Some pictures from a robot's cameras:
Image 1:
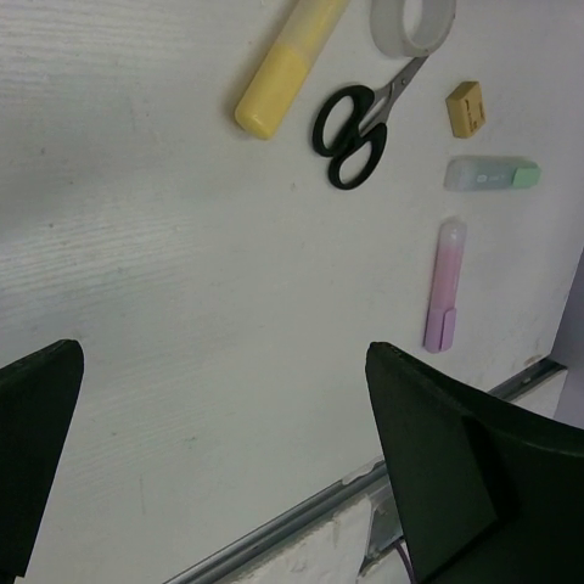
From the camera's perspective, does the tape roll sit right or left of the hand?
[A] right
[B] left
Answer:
A
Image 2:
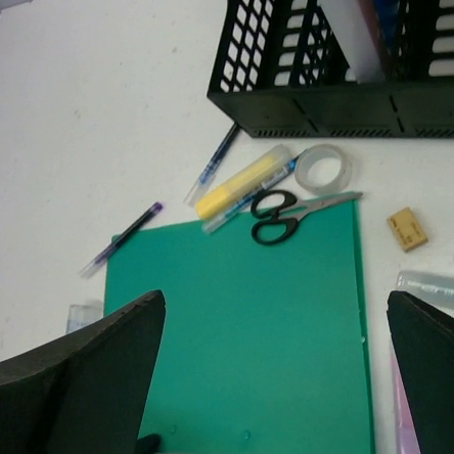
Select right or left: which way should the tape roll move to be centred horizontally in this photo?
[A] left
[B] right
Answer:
A
